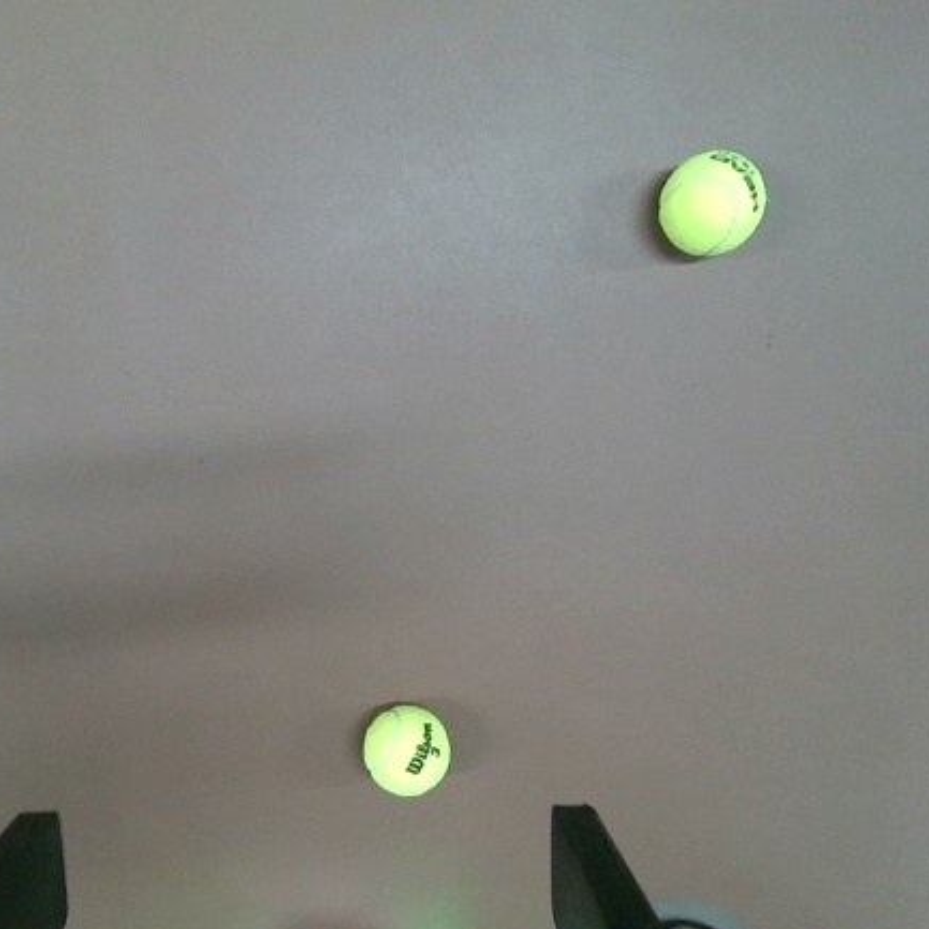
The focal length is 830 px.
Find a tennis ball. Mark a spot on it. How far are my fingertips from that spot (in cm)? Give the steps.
Where the fingertips would meet: pixel (309, 820), depth ≈ 16.4 cm
Tennis ball: pixel (713, 198), depth ≈ 53.4 cm
Forward = object depth − fingertip depth = 53.4 − 16.4 = 37.0 cm
Right of the fingertips ≈ 23.7 cm
Down from the fingertips ≈ -26.7 cm
Straight-line distance = √(forward² + right² + down²) = √(37.0² + 23.7² + (-26.7)²) = 51.4 cm
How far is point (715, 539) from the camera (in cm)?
64.6
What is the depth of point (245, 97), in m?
0.557
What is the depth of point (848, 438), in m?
0.625
